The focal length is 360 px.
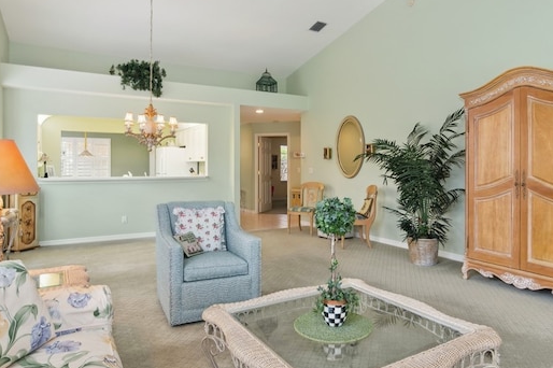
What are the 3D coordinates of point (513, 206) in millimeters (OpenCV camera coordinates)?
(2335, 217, 3416)

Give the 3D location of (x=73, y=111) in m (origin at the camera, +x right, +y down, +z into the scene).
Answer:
(-3.19, -1.16, 5.87)

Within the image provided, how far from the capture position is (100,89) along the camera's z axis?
5788 millimetres

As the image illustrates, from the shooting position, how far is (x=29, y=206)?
5468 millimetres

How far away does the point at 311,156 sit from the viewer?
759 cm

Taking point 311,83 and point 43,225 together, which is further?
point 311,83

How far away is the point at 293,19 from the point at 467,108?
329 centimetres

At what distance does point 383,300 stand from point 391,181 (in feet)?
11.7

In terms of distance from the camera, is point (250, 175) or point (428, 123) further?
point (250, 175)

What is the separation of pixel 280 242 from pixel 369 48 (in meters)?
3.58

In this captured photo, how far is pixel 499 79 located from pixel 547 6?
1163 mm

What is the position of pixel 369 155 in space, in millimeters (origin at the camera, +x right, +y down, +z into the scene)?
(1321, -406, 5010)

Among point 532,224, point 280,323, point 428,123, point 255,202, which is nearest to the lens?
point 280,323

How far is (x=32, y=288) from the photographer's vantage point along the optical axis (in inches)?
68.3

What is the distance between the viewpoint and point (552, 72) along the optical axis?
9.93 feet

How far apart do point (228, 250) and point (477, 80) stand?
3.72m

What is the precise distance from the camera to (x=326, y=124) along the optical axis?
708 cm

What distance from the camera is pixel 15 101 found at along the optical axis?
549cm

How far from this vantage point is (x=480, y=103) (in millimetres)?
3669

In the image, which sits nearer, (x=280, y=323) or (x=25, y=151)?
(x=280, y=323)

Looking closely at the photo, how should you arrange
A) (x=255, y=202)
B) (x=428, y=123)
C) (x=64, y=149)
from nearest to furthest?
(x=428, y=123), (x=64, y=149), (x=255, y=202)

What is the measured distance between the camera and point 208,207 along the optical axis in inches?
137

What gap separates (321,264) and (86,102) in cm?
450
